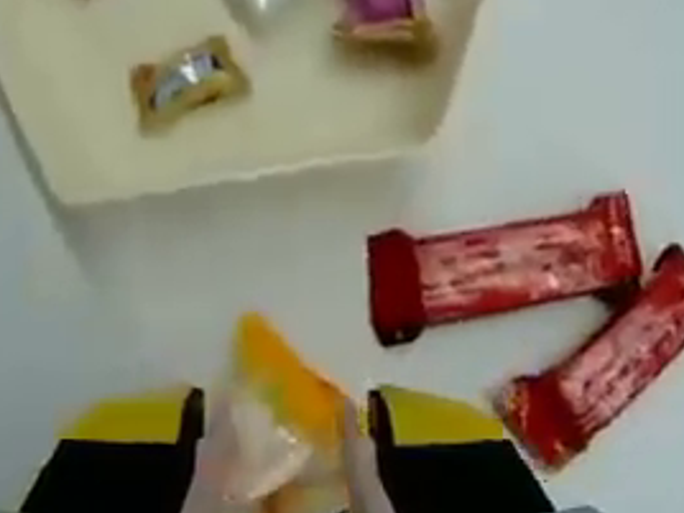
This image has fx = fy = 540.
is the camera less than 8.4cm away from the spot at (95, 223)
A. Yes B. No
B
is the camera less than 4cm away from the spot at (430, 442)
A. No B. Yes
A
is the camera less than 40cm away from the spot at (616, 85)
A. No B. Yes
B
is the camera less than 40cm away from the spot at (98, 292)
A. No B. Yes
B
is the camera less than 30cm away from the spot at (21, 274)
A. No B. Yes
B
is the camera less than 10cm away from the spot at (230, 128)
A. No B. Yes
A
